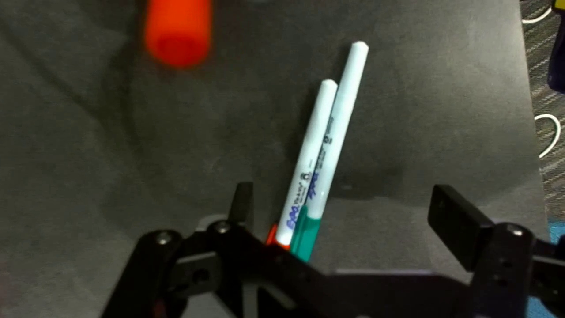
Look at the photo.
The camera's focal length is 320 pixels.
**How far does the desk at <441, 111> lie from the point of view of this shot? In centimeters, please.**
~16.6cm

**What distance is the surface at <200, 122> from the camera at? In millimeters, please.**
~172mm

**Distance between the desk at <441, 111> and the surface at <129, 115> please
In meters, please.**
~0.162m

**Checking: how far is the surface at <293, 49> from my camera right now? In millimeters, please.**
~157mm

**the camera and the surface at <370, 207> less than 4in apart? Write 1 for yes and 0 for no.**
0

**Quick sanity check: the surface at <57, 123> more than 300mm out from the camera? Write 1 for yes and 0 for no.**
0

